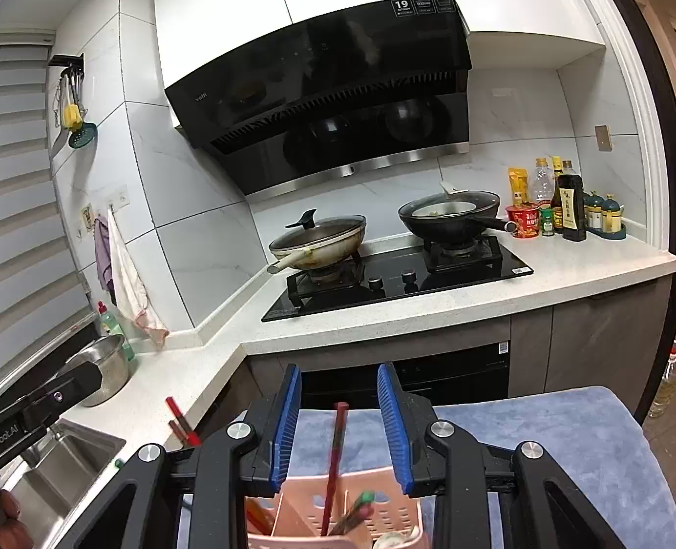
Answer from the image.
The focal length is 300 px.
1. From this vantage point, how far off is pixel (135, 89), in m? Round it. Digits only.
0.62
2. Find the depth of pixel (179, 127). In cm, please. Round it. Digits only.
82
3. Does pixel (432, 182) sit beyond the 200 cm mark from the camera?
no
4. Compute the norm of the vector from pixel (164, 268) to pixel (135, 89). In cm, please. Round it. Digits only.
57
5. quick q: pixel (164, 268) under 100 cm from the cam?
yes
